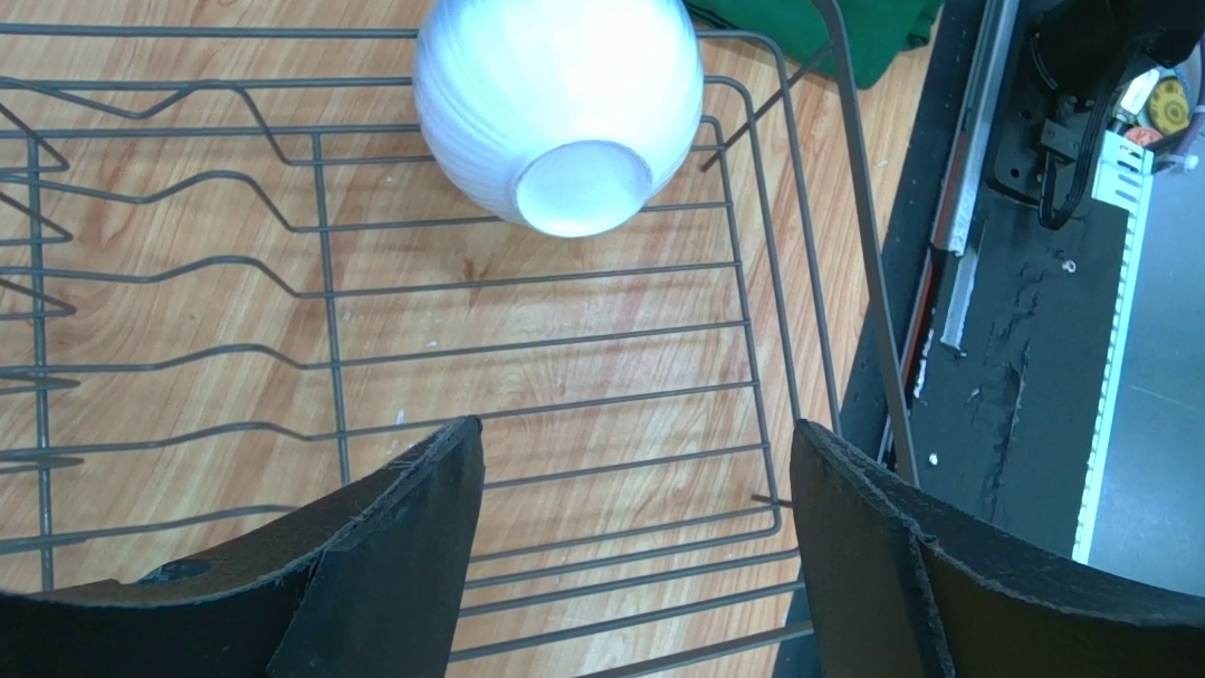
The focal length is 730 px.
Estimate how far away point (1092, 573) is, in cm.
7.4
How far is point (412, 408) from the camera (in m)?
0.337
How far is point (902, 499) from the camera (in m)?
0.100
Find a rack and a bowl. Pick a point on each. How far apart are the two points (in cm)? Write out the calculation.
Rack: at (230, 301), depth ≈ 32.5 cm
Bowl: at (557, 72), depth ≈ 24.7 cm
Difference in the image plane ≈ 17.3 cm
Depth difference = 32.5 - 24.7 = 7.8 cm
Straight-line distance = √(difference in the image plane² + depth difference²) = √(17.3² + 7.8²) = 19.0 cm
